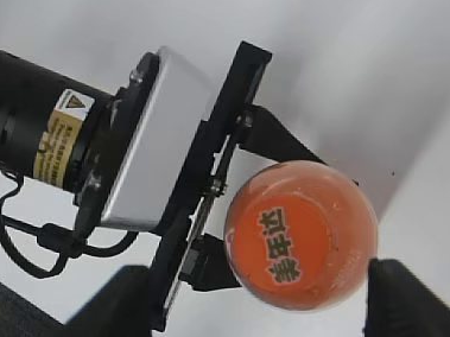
How long is a straight line from the fingertips to the label at pixel x=74, y=106? No need to be exact. Don't use digits.

Twenty-one centimetres

